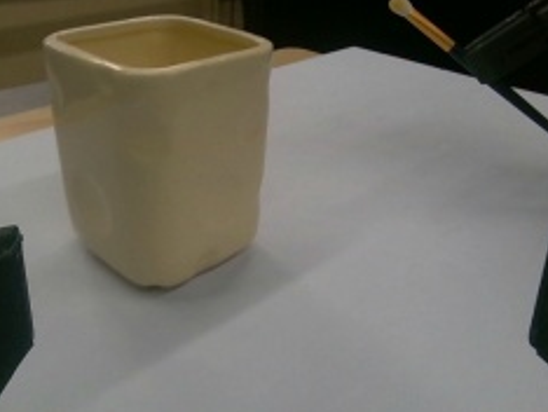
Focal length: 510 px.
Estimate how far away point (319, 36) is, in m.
1.382
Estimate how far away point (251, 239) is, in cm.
27.8
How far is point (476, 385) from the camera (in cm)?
21.5
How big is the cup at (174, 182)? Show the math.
Real size: about 13.8 cm
Edges: (155, 17), (186, 282)
Size in the image = sqrt((186 - 155)^2 + (282 - 17)^2) = 267 px
